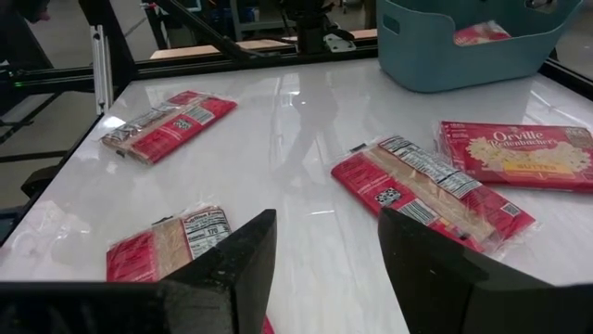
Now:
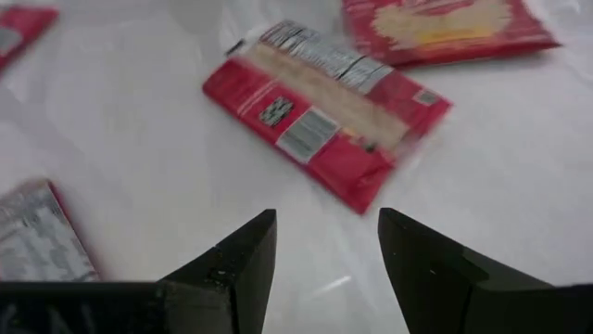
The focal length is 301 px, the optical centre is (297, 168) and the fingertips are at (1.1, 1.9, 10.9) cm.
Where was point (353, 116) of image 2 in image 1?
[449, 211]
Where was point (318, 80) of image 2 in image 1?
[422, 181]
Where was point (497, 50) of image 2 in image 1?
[576, 185]
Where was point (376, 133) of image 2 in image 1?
[468, 227]
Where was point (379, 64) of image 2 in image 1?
[470, 178]
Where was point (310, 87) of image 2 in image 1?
[415, 185]
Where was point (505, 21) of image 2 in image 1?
[584, 165]
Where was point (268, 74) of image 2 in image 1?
[383, 170]
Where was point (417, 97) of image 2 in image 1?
[504, 208]
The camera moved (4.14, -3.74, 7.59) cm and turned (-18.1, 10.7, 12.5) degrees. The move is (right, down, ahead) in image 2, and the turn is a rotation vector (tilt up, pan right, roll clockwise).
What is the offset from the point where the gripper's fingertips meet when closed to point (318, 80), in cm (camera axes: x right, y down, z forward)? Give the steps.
In image 1: (422, 181)
Lens distortion: small
Corrected for the turn = (422, 181) rotated by (18.1, -10.7, -12.5) degrees = (354, 65)
Shift in x = 354 − 318 = 36 px
Pixels from centre = 354 − 297 = 57 px
Depth = (focal length × move right − pixels from centre × move ahead) ÷ shift = (301 × 4.14 − 57 × 7.59) ÷ 36 = (1246.14 − 432.63) ÷ 36 = 813.51 ÷ 36 = 22.6 cm
Right of the camera = (x − centre x) × depth ÷ focal length = (318 − 297) × 22.6 ÷ 301 = 1.6 cm
Down from the camera = (y − centre y) × depth ÷ focal length = (80 − 168) × 22.6 ÷ 301 = -6.6 cm
Offset = (right, down, depth) − fingertips = (1.6, -6.6, 22.6) − (1.1, 1.9, 10.9) = (0.5, -8.5, 11.7) cm
Between the fingers? no
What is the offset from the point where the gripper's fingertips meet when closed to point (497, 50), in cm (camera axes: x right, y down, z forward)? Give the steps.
In image 1: (576, 185)
Lens distortion: small, but the shift is too small to rely on once the turn is undone
Depth ≈ 23.4 cm
Right of the camera ≈ 15.7 cm
Down from the camera ≈ -9.3 cm
Offset = (right, down, depth) − fingertips = (15.7, -9.3, 23.4) − (1.1, 1.9, 10.9) = (14.6, -11.2, 12.5) cm
Between the fingers? no
